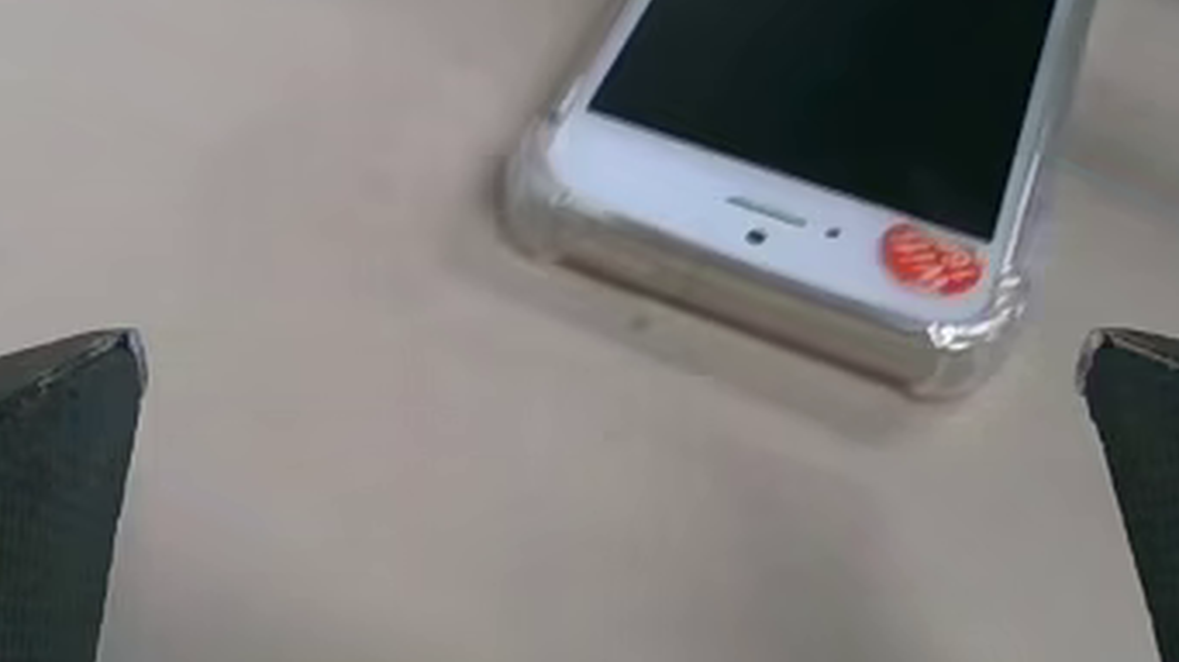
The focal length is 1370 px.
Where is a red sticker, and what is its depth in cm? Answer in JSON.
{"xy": [932, 267], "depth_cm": 14.4}
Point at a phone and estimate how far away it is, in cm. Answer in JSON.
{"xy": [794, 146], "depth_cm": 15.6}
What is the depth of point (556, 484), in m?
0.130
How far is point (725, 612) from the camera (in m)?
0.121
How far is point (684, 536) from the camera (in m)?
0.127
